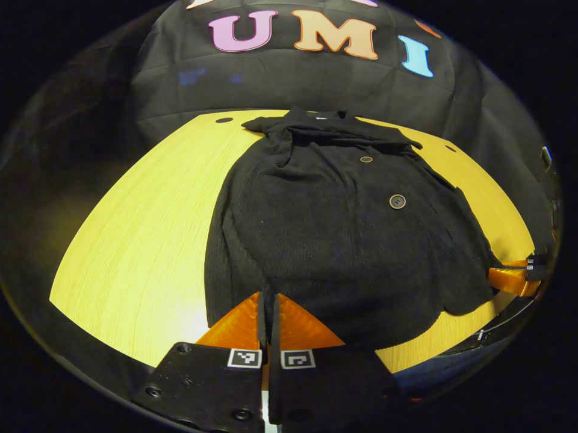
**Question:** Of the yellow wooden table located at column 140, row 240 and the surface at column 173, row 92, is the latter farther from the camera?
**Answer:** Yes.

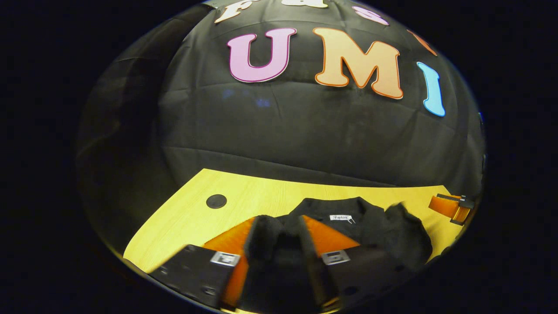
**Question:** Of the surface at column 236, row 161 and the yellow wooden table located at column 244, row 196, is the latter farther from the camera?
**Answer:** No.

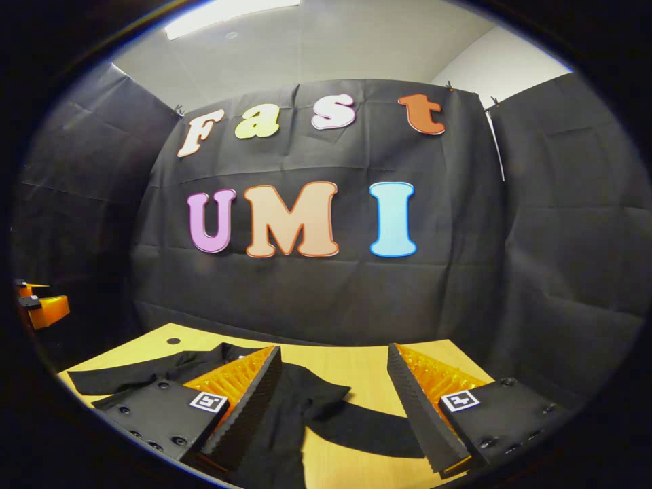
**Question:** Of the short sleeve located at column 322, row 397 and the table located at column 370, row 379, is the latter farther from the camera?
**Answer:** Yes.

